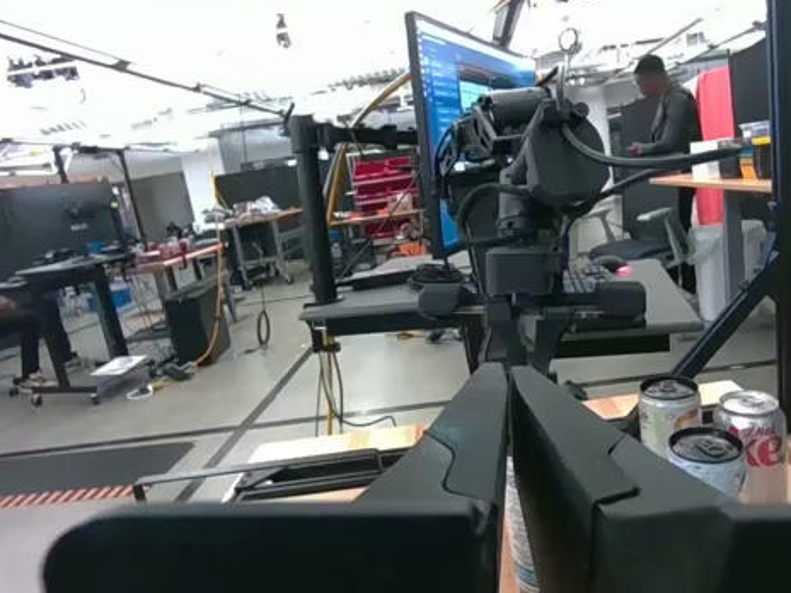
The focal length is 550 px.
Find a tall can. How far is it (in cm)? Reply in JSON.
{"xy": [669, 404], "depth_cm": 51.2}
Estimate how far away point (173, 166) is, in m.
5.258
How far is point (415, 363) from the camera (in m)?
3.704
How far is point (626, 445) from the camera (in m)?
0.070
